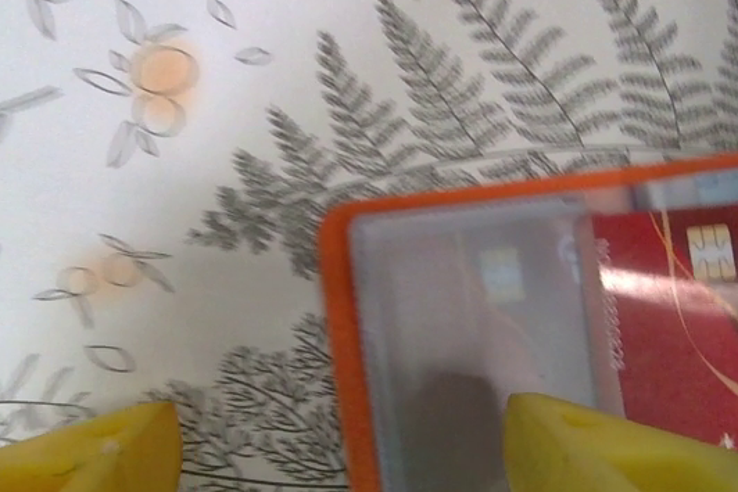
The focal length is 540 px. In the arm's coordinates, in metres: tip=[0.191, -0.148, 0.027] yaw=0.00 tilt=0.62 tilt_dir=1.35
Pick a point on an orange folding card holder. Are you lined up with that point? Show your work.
Orange folding card holder: pixel (337, 275)
Spot straight below the gripper: (329, 406)
Error right in the image ≈ 0.002 m
Error up in the image ≈ 0.027 m
Image right, in the arm's axes = (cos(yaw), sin(yaw)) = (cos(0.00), sin(0.00)) = (1.000, 0.000)
Image up, in the arm's axes = (-sin(yaw), cos(yaw)) = (0.000, 1.000)
Move = error right · image right + error up · image up = 0.002 · (1.000, 0.000) + 0.027 · (0.000, 1.000) = (0.002, 0.027) m
Target = tip + move = (0.191, -0.148) + (0.002, 0.027) = (0.193, -0.121) m
Length of the move = √(0.002² + 0.027²) = 0.027 m
Lined up (within 0.02 m)? 0.027 ≥ 0.02, so no
